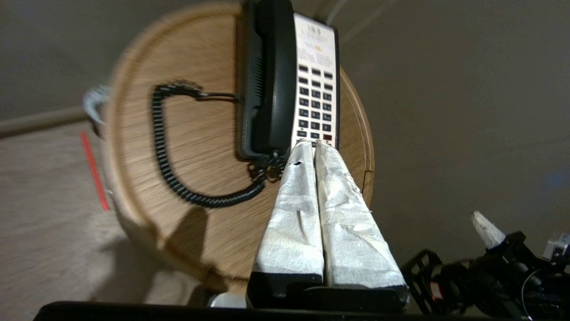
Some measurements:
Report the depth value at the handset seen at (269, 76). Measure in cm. It's roughly 32.2 centimeters from the lens.
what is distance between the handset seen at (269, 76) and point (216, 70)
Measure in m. Around 0.089 meters, point to point.
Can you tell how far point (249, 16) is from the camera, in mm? Depth: 338 millimeters.
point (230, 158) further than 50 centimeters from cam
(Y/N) N
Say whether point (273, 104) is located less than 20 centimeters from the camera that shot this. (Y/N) N
